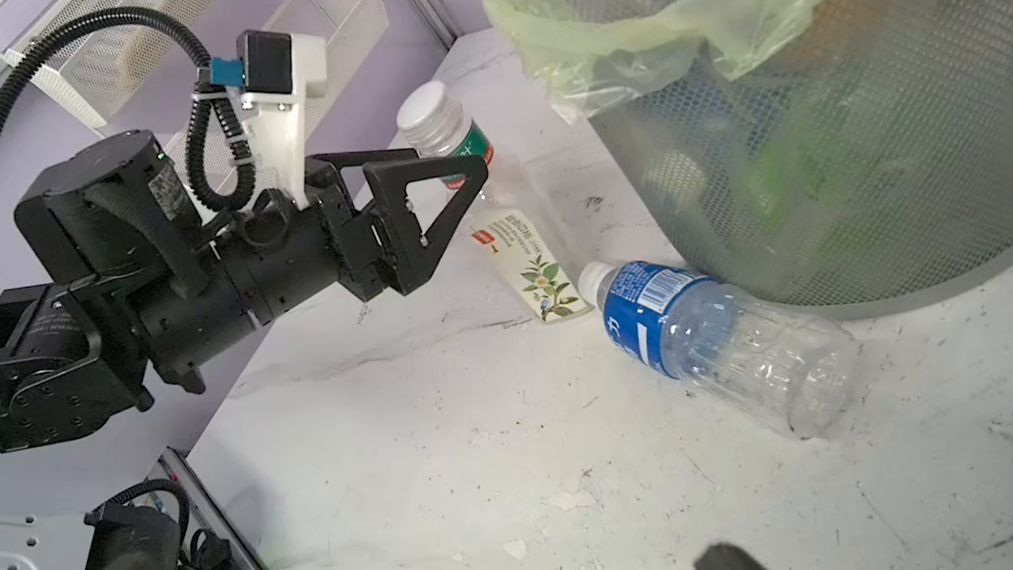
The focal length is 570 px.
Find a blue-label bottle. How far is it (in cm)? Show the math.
Location: (709, 332)
Edges: (697, 387), (734, 287)
Apparent size = sqrt((734 - 697)^2 + (387 - 287)^2) = 107 px
True size ≈ 5.8 cm
Depth = focal length * true size / apparent size = 570 * 5.8 / 107 = 30.9 cm
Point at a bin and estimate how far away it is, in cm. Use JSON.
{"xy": [894, 112], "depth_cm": 22.7}
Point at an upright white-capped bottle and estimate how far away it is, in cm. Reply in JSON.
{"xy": [441, 121], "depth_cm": 35.3}
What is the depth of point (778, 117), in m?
0.23
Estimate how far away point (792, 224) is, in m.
0.28
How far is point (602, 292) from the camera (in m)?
0.39
